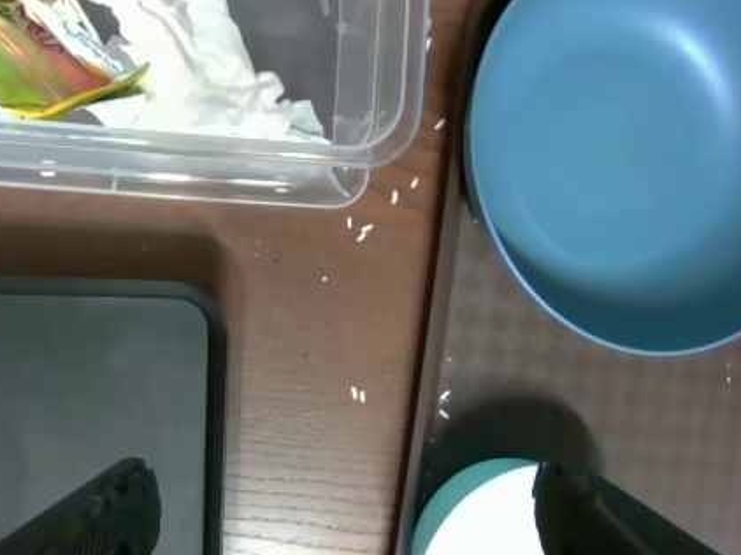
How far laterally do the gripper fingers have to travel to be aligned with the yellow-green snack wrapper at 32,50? 116 mm to the left
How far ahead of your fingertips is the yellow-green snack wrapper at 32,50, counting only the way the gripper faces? about 159 mm
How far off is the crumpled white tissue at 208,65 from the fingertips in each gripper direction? 52 mm to the left; 52 mm up; 166 mm forward
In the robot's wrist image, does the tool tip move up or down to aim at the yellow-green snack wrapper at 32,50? up
